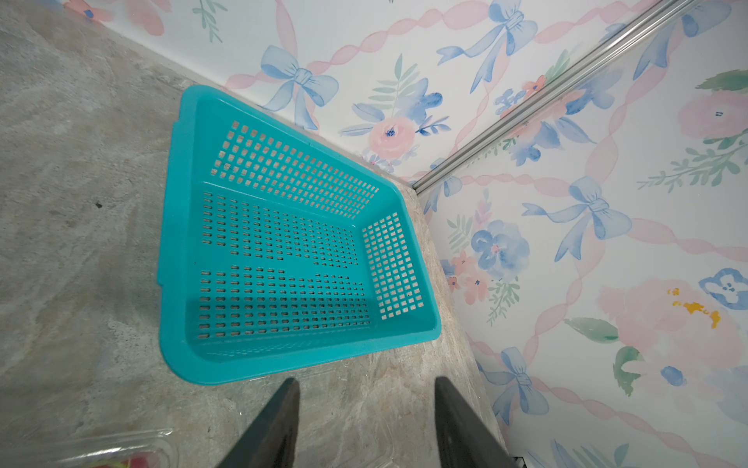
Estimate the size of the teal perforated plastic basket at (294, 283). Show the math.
Actual span ≈ 26.1 cm
Edges: (255, 109), (307, 366)
Span in pixels = sqrt((307 - 255)^2 + (366 - 109)^2) = 262 px
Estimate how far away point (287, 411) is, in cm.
7.7
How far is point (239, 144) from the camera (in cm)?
31.1
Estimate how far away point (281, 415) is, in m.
0.073
